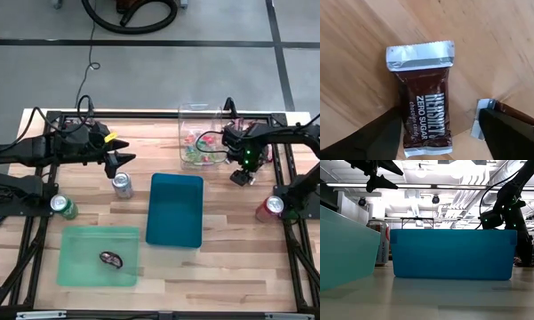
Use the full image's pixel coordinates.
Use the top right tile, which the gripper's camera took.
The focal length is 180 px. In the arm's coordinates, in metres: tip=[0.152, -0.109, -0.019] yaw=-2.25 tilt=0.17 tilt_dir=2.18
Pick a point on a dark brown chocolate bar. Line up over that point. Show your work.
Dark brown chocolate bar: pixel (424, 107)
Going straight down, the gripper lands at: (444, 113)
Offset right in the image ≈ -0.012 m
Offset up in the image ≈ 0.013 m
Image right, in the arm's axes = (cos(yaw), sin(yaw)) = (cos(-2.25), sin(-2.25)) = (-0.628, -0.778)
Image up, in the arm's axes = (-sin(yaw), cos(yaw)) = (0.778, -0.628)
Move = offset right × image right + offset up × image up = -0.012 × (-0.628, -0.778) + 0.013 × (0.778, -0.628) = (0.018, 0.001) m
New position = tip + move = (0.152, -0.109) + (0.018, 0.001) = (0.170, -0.108) m
Length of the move = √(0.018² + 0.001²) = 0.018 m
Lined up before moving (within 0.02 m)? 0.018 < 0.02, so yes
